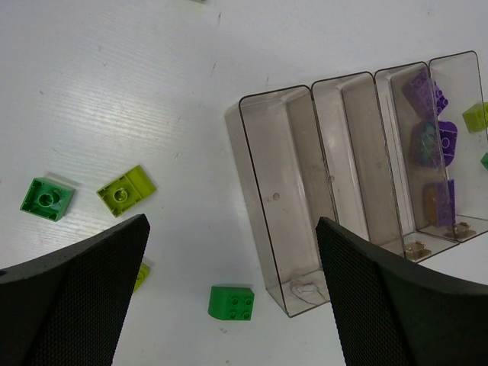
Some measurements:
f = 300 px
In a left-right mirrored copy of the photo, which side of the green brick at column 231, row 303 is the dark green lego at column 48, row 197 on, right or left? right
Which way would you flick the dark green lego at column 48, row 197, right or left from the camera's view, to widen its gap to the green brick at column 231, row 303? left
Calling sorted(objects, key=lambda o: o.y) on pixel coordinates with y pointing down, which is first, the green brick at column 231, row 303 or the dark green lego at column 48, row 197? the dark green lego
